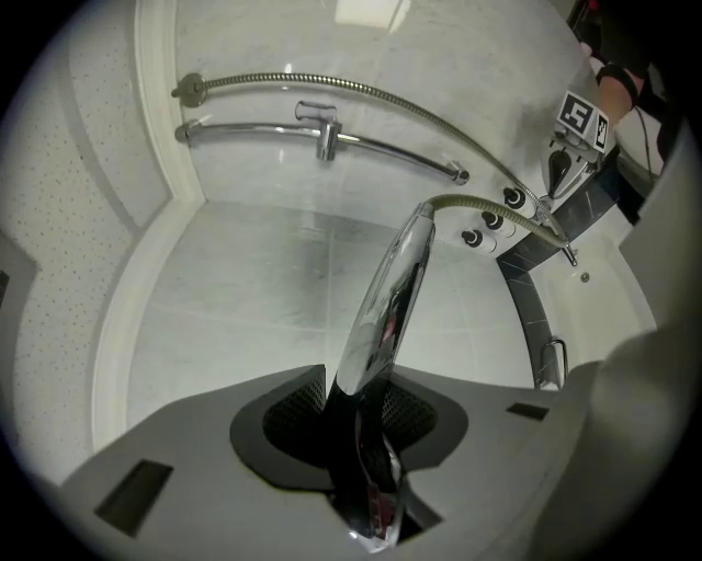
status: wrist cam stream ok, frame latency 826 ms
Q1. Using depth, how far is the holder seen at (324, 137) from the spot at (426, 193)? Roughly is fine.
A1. About 30cm

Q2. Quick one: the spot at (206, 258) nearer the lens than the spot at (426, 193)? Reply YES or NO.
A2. YES

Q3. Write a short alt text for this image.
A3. Wrist view of a gripper in a bathroom

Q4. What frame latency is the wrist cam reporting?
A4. 826 ms

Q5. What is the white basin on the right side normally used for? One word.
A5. Washing

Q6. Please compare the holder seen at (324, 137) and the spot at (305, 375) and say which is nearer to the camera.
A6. The spot at (305, 375)

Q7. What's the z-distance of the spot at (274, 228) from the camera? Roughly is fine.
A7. About 40cm

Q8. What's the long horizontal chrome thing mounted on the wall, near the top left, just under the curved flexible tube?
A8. It's a chrome rail with a sliding bracket on it.

